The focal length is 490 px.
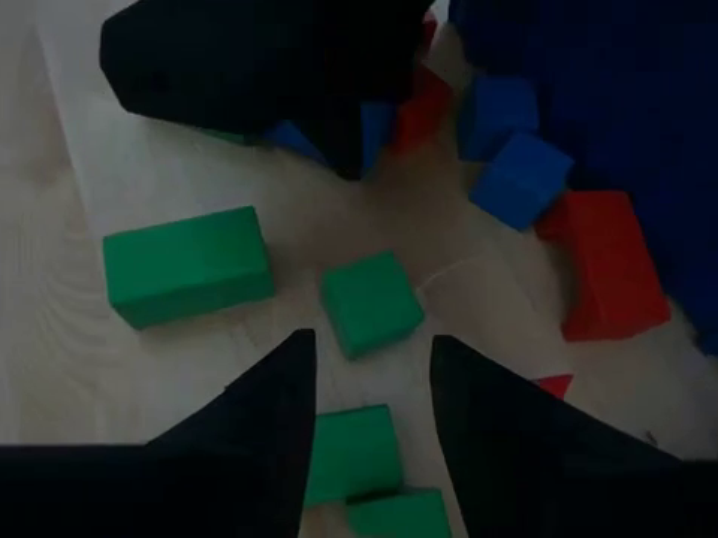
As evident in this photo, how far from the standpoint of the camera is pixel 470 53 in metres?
0.277

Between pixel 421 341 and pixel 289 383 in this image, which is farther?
pixel 421 341

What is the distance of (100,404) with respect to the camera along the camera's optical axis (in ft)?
0.600

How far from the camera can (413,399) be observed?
0.660 ft

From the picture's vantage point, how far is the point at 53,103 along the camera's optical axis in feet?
0.773

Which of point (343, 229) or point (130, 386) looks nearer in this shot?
point (130, 386)

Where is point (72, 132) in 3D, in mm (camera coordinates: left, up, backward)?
(142, 68, -230)

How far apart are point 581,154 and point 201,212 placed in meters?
0.182

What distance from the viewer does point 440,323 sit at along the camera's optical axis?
0.217 metres

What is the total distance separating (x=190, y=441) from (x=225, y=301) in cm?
14.5

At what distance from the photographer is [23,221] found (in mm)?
208

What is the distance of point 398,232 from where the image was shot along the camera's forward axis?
9.18 inches

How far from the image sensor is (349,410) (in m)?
0.186

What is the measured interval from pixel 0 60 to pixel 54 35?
0.101 feet

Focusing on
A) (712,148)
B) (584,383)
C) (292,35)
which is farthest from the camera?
(584,383)

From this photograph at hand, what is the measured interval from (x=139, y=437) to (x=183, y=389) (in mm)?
23

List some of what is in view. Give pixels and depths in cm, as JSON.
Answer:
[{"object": "longer green brick", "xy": [189, 265], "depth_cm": 18.2}, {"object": "small green cube", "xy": [368, 304], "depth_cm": 19.1}]

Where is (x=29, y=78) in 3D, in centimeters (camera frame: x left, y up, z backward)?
(17.2, 9.9, -24.0)
